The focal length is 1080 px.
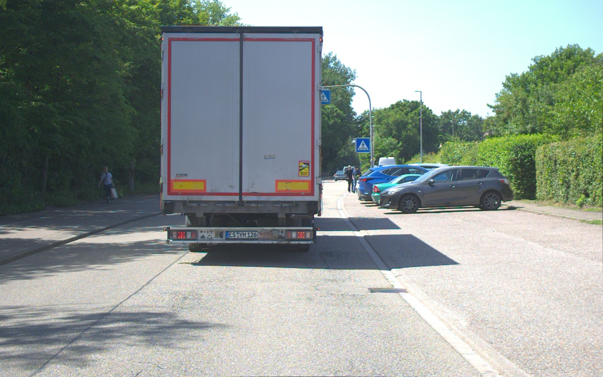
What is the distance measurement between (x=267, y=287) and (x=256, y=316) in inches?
118

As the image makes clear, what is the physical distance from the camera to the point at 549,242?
2098 cm

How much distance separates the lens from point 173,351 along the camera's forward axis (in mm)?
8871

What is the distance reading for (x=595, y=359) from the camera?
8.60 metres

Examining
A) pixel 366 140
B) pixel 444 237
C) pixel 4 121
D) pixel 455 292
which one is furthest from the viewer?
pixel 366 140

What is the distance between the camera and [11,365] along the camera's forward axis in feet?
27.4

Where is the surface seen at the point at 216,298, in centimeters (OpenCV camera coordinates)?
(-98, 135, 1283)

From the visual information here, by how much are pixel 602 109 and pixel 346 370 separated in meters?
28.1

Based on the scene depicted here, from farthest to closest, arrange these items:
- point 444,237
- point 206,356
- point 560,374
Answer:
point 444,237 > point 206,356 > point 560,374

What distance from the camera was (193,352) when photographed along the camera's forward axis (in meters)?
8.88

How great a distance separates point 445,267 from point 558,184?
21.9 metres

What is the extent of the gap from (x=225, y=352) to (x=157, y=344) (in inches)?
28.1

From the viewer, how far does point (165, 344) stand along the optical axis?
9.29 metres

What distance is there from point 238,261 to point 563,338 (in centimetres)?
912

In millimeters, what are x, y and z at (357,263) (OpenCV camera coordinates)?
(963, 1309, 17951)

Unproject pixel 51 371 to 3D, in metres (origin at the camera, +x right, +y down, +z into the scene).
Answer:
(-1.83, 1.37, 7.95)

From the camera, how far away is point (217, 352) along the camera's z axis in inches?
353

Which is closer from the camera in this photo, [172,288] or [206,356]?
[206,356]

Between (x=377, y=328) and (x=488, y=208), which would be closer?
(x=377, y=328)

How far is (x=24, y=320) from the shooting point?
36.1 feet

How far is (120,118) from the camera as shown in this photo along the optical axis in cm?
4602

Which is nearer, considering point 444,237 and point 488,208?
point 444,237

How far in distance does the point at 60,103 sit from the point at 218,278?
107ft
